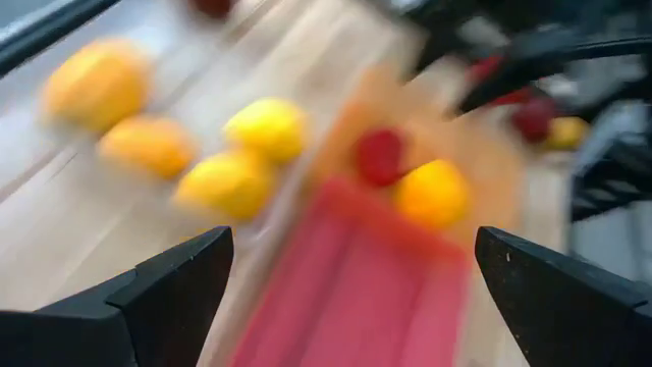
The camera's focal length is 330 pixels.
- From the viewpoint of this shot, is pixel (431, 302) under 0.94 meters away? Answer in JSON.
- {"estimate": true}
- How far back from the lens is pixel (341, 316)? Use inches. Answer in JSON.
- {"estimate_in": 13.9}
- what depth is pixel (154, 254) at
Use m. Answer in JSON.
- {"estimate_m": 0.314}
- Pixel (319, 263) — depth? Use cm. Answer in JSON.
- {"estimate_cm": 36.8}
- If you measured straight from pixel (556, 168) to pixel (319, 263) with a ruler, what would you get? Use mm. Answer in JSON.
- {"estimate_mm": 504}
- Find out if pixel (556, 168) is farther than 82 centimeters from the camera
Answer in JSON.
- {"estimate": false}
